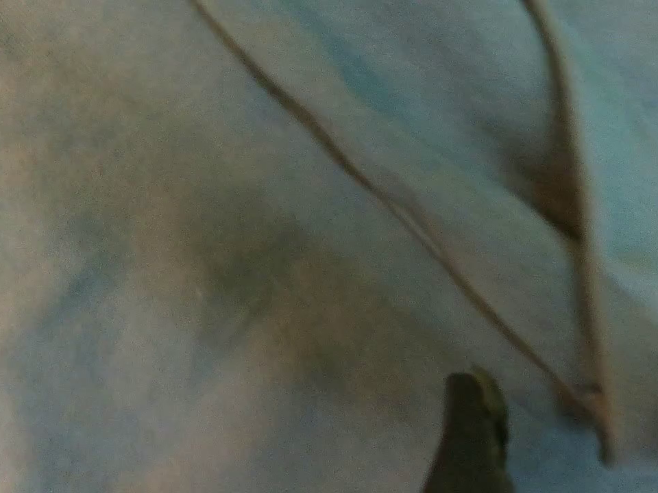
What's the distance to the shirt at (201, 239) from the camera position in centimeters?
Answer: 14.1 centimetres
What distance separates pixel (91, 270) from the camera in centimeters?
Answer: 14.3 centimetres
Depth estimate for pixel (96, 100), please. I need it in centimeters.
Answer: 14.3 centimetres
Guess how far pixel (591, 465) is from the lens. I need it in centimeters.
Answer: 13.0 centimetres
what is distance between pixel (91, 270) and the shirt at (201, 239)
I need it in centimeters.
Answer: 2.5 centimetres
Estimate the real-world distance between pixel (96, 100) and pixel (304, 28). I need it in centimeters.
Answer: 4.9 centimetres
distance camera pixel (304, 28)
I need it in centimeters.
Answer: 13.8 centimetres
